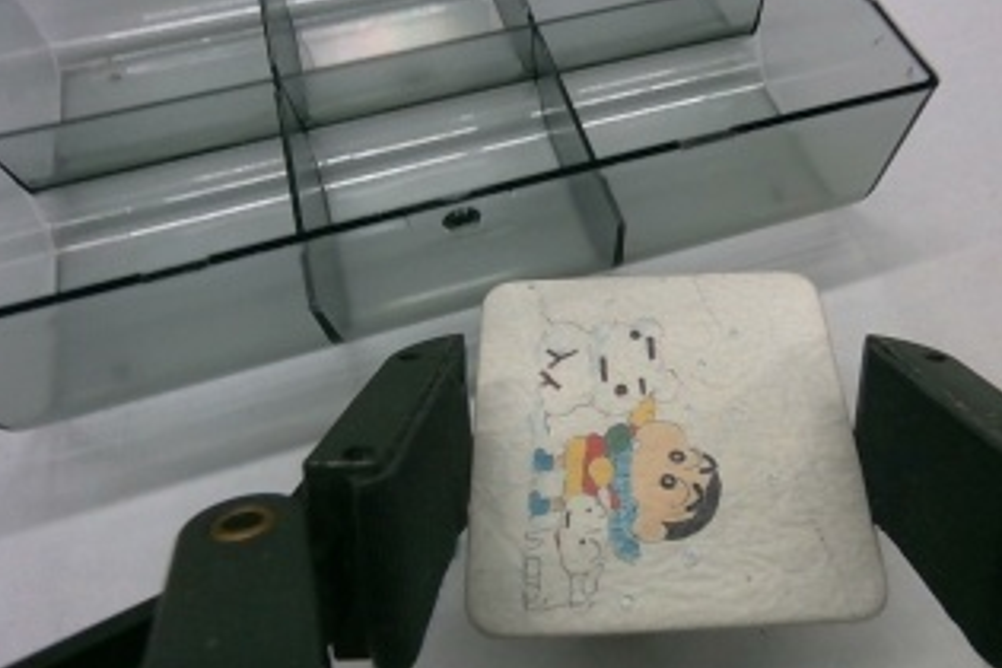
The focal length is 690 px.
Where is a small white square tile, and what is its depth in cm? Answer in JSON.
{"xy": [669, 510], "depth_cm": 8.6}
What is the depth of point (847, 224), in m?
0.168
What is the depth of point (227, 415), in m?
0.140
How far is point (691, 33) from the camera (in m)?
0.179
